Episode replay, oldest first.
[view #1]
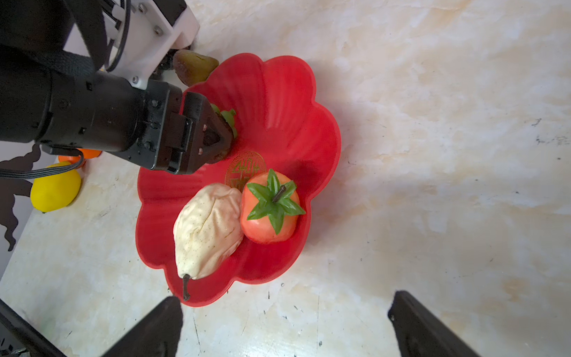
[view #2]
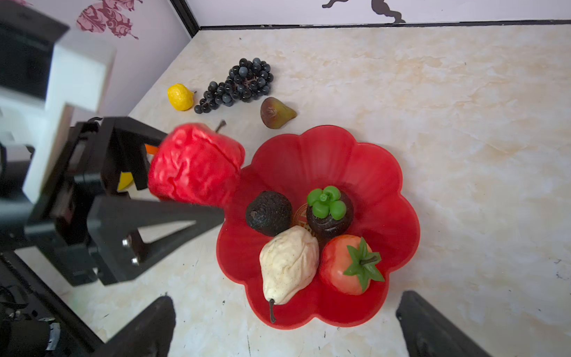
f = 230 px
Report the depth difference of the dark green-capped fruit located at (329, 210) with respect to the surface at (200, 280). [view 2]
Approximately -6.6 centimeters
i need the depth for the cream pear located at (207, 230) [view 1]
Approximately 21.0 centimeters
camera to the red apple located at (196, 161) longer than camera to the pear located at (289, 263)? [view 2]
No
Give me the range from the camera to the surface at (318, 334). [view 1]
Approximately 20.4 centimeters
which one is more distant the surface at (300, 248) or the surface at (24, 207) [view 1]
The surface at (24, 207)
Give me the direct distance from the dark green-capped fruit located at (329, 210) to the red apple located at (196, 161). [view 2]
Approximately 17.3 centimeters
